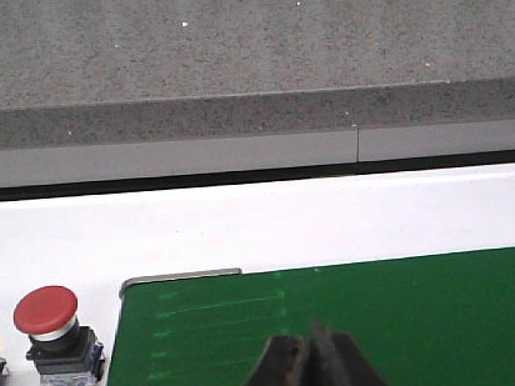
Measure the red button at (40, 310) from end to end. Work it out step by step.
True size ≈ 3.7 cm
Edges: (15, 310), (75, 310)
Size in the image = 75 - 15 = 60 px
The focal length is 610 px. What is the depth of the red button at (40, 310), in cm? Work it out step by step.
Depth = focal length × true size / size in the image = 610 × 3.7 / 60 = 37.6 cm
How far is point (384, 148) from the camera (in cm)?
58.7
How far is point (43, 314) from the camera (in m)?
0.38
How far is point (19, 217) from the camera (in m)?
0.57
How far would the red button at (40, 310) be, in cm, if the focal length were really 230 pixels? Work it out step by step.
Depth = focal length × true size / size in the image = 230 × 3.7 / 60 = 14.2 cm
